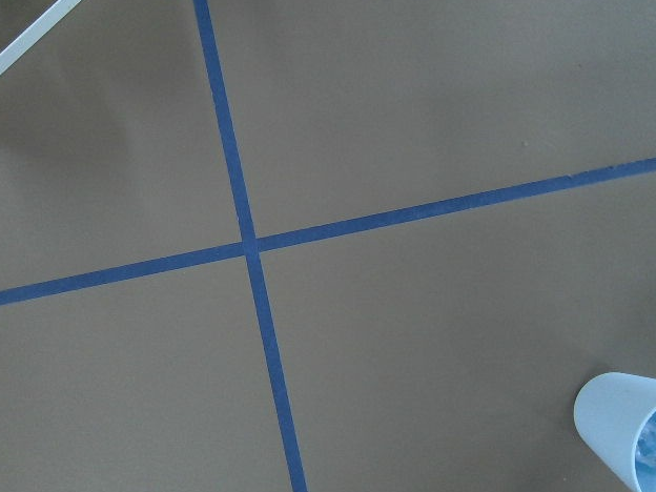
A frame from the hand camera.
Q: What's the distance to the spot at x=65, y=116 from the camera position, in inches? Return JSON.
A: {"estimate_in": 13.6}
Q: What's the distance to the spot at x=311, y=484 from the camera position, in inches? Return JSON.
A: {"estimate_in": 13.6}
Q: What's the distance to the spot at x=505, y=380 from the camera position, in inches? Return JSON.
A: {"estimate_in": 13.8}
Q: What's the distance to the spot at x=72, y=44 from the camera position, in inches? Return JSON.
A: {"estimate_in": 13.6}
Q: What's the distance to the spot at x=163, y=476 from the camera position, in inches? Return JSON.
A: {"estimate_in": 13.5}
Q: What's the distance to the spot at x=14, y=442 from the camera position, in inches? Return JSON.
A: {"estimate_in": 13.4}
